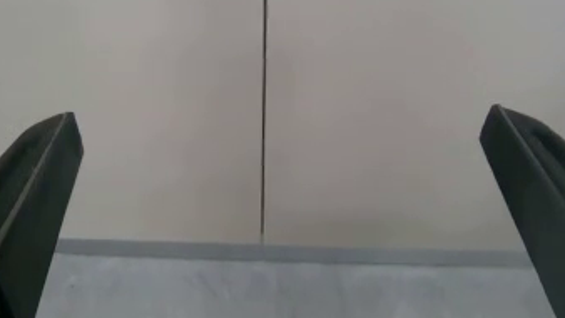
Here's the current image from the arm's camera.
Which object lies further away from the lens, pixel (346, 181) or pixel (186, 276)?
pixel (186, 276)
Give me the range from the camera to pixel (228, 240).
0.769 m
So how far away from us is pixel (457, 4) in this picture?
0.526 m
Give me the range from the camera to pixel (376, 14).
0.532 m
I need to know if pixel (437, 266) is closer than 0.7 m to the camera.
no
